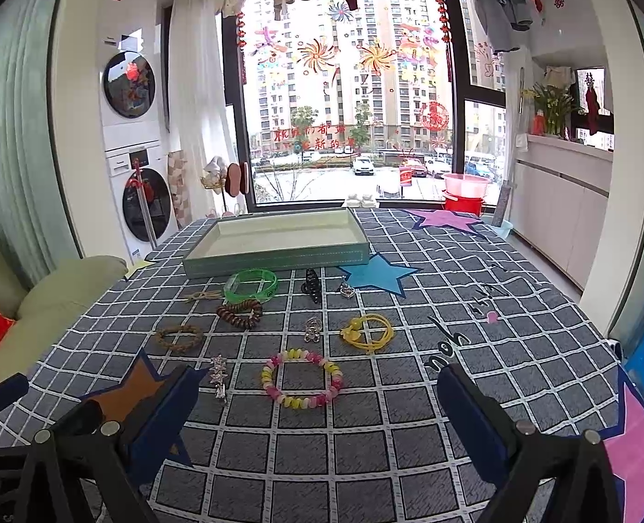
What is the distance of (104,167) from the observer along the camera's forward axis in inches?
36.59

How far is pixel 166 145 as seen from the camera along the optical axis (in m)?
1.799

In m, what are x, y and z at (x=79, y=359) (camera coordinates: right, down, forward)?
(-0.307, 0.115, 0.243)

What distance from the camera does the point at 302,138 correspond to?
2121mm

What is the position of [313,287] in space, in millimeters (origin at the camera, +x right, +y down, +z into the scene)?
(-10, 31, 345)

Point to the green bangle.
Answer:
(249, 286)

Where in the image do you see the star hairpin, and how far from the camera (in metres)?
(219, 376), 0.226 metres

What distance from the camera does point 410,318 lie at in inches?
11.83

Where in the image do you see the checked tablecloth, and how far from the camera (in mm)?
(370, 455), 161 mm

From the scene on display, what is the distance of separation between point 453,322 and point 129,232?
68.45 inches

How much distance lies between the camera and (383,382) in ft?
0.729

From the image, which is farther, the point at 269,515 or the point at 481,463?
the point at 269,515

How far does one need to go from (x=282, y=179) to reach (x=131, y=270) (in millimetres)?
1944

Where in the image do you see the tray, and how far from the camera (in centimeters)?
(277, 259), 41.0 centimeters

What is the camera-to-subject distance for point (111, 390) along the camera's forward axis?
20.7 cm

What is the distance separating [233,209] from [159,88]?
1.237 metres

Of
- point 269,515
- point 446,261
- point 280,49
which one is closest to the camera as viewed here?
point 269,515

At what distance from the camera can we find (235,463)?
156 millimetres

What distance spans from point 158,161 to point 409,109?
74.91 inches

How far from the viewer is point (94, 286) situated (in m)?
0.585

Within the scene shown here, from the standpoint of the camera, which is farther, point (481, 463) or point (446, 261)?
point (446, 261)
